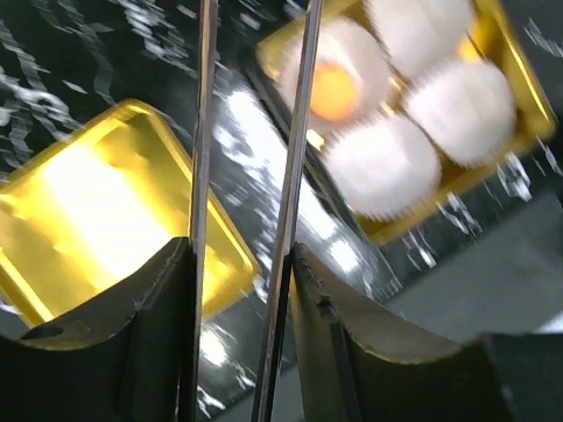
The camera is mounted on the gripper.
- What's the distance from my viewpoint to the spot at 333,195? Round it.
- 15 in, roughly.
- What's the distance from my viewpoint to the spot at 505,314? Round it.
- 17 in, roughly.
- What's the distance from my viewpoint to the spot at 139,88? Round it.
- 13 in, roughly.
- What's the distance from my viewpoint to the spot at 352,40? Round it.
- 13 in, roughly.
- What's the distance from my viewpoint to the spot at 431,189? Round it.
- 15 in, roughly.
